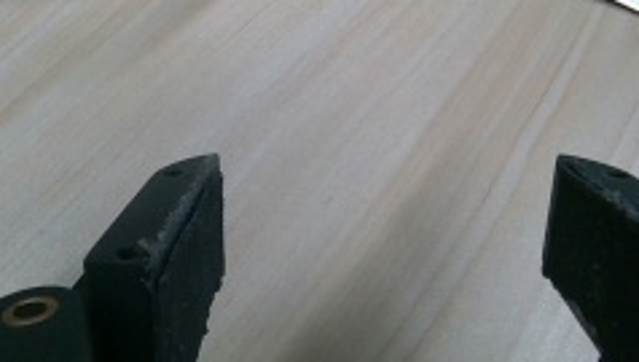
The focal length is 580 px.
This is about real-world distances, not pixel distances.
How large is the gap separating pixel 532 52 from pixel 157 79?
4.22 inches

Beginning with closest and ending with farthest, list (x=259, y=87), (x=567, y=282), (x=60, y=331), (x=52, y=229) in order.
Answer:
(x=60, y=331)
(x=567, y=282)
(x=52, y=229)
(x=259, y=87)

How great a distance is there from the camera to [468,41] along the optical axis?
0.550 ft

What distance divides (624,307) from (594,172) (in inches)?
0.75

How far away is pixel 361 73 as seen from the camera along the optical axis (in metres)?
0.16

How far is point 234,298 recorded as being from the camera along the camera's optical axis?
0.432ft

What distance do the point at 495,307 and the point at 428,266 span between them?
0.02 m

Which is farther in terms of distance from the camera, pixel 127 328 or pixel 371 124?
pixel 371 124

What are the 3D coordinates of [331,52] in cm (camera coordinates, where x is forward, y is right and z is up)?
(16.1, 0.3, 3.6)

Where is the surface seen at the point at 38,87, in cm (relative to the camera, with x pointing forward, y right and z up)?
(14.7, -7.1, 2.4)

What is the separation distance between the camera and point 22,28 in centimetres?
15.3

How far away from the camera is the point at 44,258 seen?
13.1 centimetres

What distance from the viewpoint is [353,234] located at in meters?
0.14

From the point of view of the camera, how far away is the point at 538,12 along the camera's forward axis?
0.575 feet

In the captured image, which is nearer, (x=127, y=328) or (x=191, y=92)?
(x=127, y=328)

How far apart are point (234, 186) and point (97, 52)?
52 mm

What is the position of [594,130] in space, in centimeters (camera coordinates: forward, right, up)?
(16.0, 7.7, 1.4)

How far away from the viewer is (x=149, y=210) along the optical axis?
0.249 ft

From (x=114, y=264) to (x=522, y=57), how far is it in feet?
0.46

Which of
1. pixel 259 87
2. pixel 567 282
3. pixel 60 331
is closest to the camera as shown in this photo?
pixel 60 331

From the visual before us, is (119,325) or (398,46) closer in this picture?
(119,325)

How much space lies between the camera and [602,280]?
76mm

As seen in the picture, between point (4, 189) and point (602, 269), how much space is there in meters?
0.13
